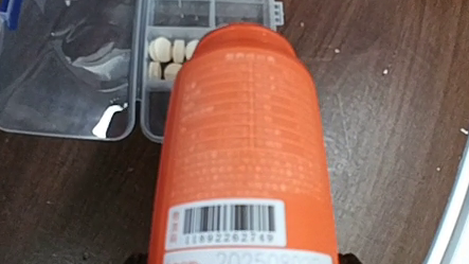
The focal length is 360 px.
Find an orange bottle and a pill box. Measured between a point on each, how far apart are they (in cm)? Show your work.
Orange bottle: at (244, 262), depth ≈ 6.6 cm
Pill box: at (86, 4), depth ≈ 17.5 cm
Difference across the image ≈ 11.5 cm
Depth difference = 17.5 − 6.6 = 10.9 cm
Straight-line distance = √(difference across the image² + depth difference²) = √(11.5² + 10.9²) = 15.8 cm
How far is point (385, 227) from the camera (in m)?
0.173
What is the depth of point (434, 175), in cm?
18.3
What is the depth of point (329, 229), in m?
0.081
